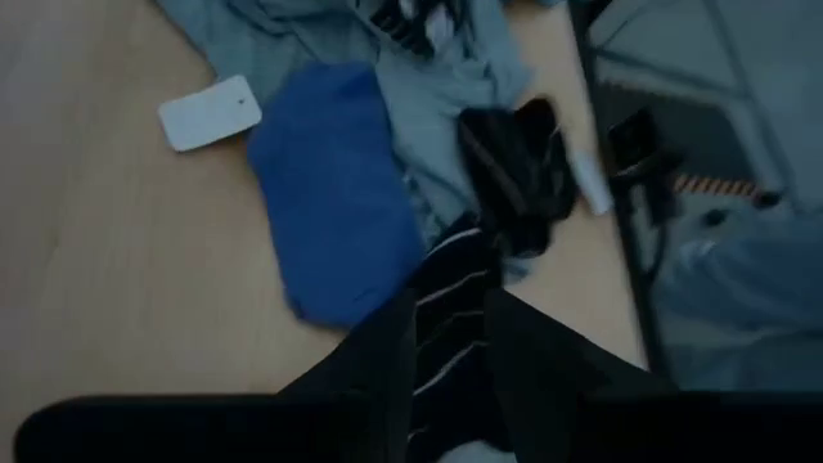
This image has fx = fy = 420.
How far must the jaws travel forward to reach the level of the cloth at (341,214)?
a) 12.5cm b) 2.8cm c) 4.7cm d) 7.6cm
a) 12.5cm
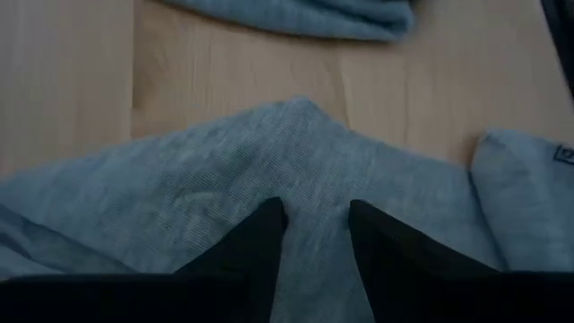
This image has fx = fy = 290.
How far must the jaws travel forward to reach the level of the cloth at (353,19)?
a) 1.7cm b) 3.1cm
b) 3.1cm
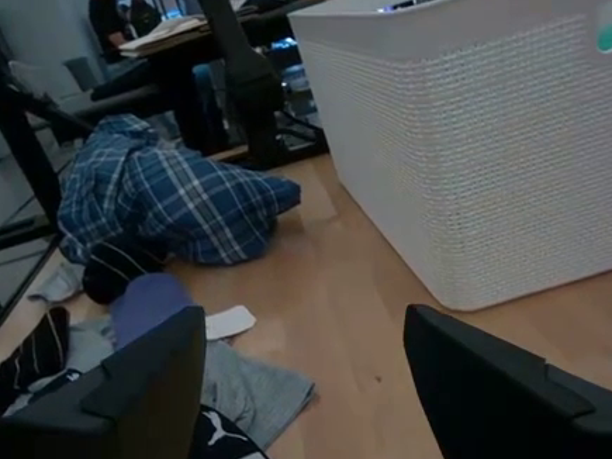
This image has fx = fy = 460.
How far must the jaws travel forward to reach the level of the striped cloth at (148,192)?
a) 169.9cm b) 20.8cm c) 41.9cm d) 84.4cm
c) 41.9cm
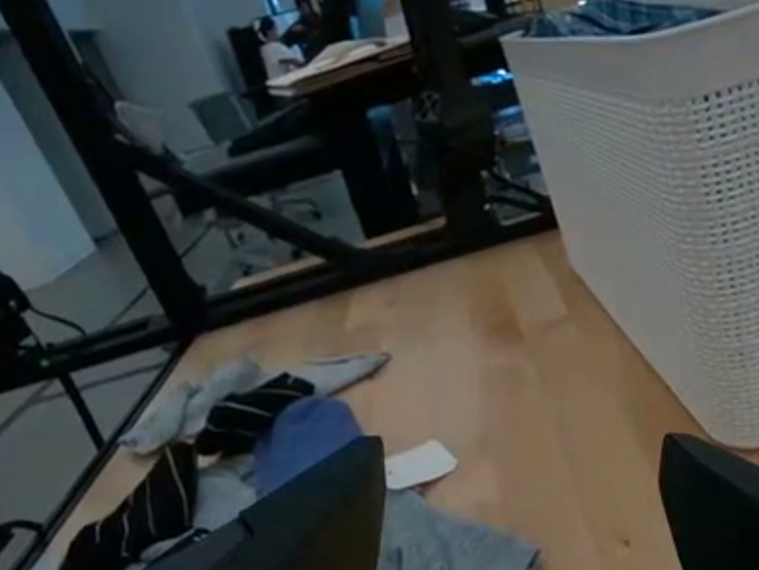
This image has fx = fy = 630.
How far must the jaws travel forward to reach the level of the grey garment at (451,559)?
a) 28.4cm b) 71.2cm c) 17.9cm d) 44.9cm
c) 17.9cm
